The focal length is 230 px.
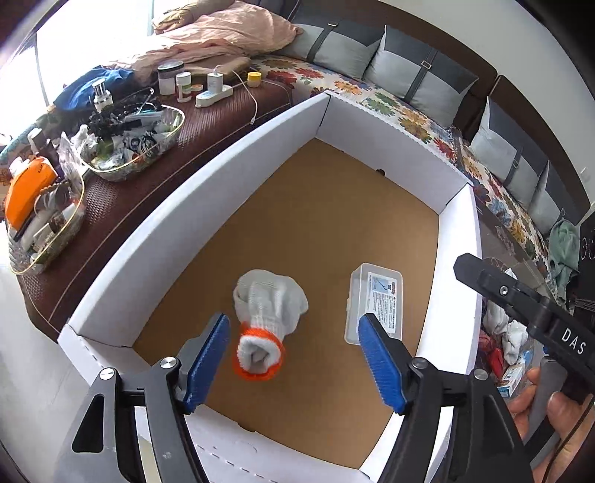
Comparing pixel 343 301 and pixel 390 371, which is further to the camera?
pixel 343 301

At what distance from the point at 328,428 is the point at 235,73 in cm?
93.0

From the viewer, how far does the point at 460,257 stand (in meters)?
0.116

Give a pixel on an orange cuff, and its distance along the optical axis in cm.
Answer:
(263, 334), 17.4 cm

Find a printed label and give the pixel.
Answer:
(376,301)

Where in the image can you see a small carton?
[515,375]

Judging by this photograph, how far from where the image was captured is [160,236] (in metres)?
0.165

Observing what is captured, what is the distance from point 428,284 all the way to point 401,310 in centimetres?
10.6

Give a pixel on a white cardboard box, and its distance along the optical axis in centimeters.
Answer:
[208,175], 18.5 centimeters

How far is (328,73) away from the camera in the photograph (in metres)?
0.851

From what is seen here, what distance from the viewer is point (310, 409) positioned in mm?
201

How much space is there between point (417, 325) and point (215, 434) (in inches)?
10.65

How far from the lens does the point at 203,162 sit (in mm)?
489

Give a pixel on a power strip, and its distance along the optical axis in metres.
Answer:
(213, 98), 0.515 metres

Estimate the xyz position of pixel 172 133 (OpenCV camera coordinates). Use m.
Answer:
(-0.236, -0.248, 0.362)

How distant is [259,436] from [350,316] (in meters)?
0.163

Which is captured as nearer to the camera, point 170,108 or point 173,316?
point 173,316

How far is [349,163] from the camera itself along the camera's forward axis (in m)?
0.386

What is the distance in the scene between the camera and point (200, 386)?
7.0cm

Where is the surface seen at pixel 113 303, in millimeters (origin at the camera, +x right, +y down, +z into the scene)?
(-141, 36, 139)

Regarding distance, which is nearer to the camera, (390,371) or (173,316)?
(390,371)

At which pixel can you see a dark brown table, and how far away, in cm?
[208,123], 48.8 cm

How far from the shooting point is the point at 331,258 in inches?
11.35
